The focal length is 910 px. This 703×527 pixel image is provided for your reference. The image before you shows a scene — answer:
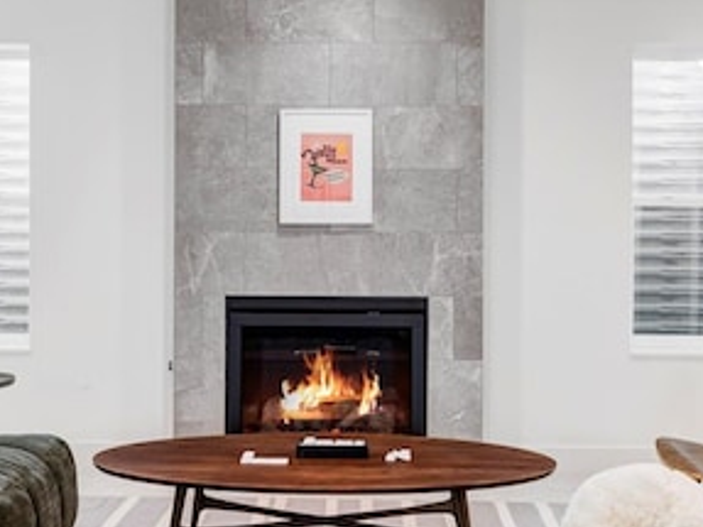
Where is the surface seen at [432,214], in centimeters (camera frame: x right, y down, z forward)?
(41, -25, 458)

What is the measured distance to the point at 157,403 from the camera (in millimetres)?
4762

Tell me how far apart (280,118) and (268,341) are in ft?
3.72

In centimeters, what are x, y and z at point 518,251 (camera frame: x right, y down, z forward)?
(87, -7, 474)

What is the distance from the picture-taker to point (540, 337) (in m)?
4.76

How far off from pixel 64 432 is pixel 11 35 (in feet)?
6.90

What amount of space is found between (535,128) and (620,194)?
0.56 m

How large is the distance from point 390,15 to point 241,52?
775 mm

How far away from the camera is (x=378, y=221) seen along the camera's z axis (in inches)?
180

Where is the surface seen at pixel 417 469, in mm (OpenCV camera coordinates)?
(215, 669, 2970)

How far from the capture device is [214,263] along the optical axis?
15.0 feet

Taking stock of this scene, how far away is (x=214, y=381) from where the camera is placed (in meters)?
4.58

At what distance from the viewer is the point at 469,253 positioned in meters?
4.59

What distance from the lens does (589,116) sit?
4.73 meters

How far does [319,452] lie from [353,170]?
1797 millimetres

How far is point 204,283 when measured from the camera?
457cm

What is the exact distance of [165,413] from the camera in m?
4.75

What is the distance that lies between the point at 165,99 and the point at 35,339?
143 cm
